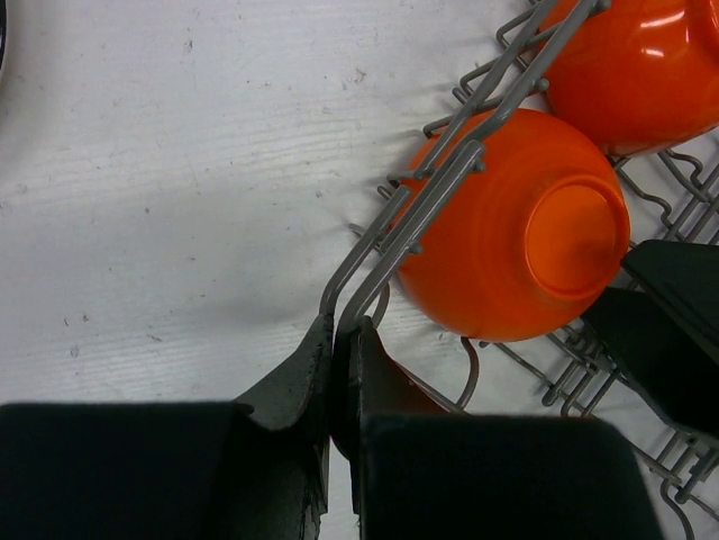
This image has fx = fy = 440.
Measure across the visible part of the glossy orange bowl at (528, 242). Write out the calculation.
True span ≈ 9.0 cm
Opposite edges: (465, 334), (592, 145)
Span in pixels = √((592 - 465)² + (334 - 145)²) = 228 px
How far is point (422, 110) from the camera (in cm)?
20.9
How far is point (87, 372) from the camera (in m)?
0.195
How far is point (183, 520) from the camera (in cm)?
3.6
